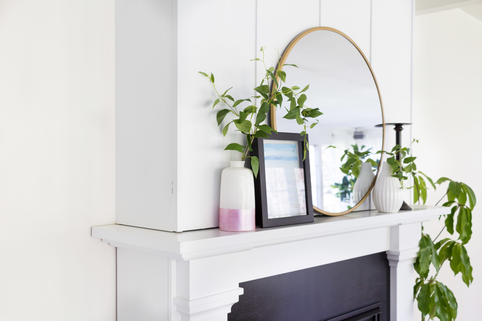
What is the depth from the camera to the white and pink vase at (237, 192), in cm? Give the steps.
Opposite edges: (237, 161), (237, 231)
Real size parallel to the image plane ≈ 19.3 cm
Size in the image = 231 − 161 = 70 px
Focal length ≈ 370 px
Distance from the camera = focal length × real size ÷ size in the image = 370 × 19.3 ÷ 70 = 102.0 cm
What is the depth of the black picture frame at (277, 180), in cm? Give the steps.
Opposite edges: (277, 132), (285, 225)
Real size parallel to the image plane ≈ 27.4 cm
Size in the image = √((285 − 277)² + (225 − 132)²) = 93 px
Distance from the camera = focal length × real size ÷ size in the image = 370 × 27.4 ÷ 93 = 109.0 cm
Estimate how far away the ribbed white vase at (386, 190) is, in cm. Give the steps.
Opposite edges: (386, 161), (386, 212)
Real size parallel to the image plane ≈ 21.0 cm
Size in the image = 212 − 161 = 51 px
Distance from the camera = focal length × real size ÷ size in the image = 370 × 21.0 ÷ 51 = 152.4 cm
